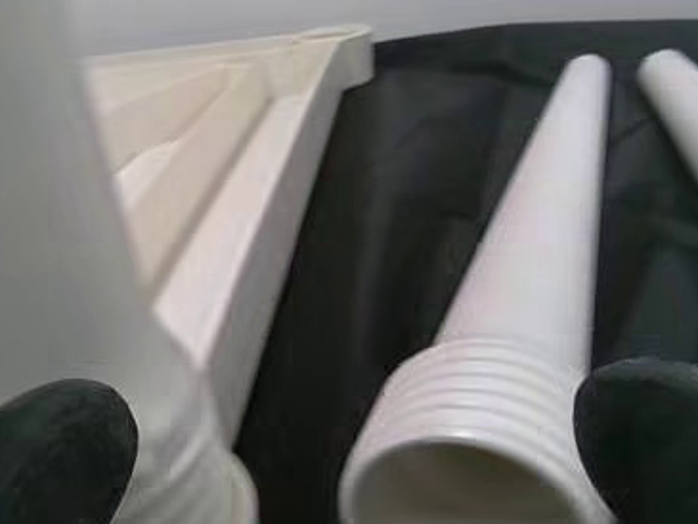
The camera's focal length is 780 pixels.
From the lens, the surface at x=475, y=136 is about 0.378 m away.
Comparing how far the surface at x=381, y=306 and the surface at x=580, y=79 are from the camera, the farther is the surface at x=580, y=79.
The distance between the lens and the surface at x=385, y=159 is 0.364 m.
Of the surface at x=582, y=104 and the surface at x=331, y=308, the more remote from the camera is the surface at x=582, y=104.
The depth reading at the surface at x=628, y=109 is 0.385 m.
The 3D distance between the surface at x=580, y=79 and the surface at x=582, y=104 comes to 0.041 m.
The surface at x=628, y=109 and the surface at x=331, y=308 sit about 0.210 m from each other.
